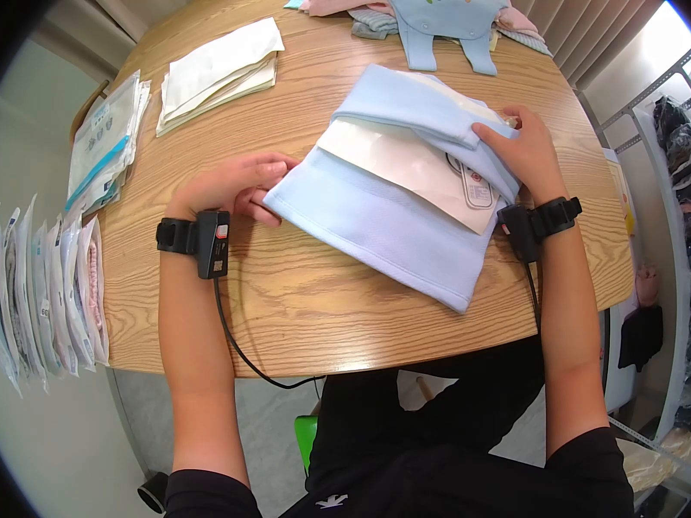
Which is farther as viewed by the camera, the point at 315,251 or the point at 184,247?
the point at 315,251

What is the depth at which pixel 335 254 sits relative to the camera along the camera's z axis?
1.005 ft

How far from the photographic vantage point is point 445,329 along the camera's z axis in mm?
284

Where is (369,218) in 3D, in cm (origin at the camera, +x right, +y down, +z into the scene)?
(2.7, -4.5, 29.1)

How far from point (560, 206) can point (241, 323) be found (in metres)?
0.40

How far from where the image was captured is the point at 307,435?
575 mm

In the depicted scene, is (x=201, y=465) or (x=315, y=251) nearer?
(x=201, y=465)

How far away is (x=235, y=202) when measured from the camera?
302 millimetres

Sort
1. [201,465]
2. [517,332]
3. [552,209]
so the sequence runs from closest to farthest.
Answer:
1. [201,465]
2. [552,209]
3. [517,332]

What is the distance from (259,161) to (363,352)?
0.832 ft

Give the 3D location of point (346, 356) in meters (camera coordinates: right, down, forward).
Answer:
(0.001, 0.113, 0.292)

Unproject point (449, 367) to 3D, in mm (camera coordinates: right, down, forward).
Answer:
(196, 207, 449)

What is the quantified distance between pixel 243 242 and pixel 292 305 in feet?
0.34

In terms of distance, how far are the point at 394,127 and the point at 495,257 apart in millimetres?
206

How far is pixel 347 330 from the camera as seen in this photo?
29.5cm

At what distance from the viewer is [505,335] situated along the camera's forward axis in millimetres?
275

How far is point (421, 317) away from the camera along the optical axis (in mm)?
289

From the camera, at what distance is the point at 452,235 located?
284mm

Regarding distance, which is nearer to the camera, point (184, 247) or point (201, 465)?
point (201, 465)

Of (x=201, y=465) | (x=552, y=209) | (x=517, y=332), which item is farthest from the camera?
(x=517, y=332)

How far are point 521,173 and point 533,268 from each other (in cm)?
12.2

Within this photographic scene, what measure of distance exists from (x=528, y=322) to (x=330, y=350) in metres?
0.25

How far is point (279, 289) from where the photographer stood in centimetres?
30.9
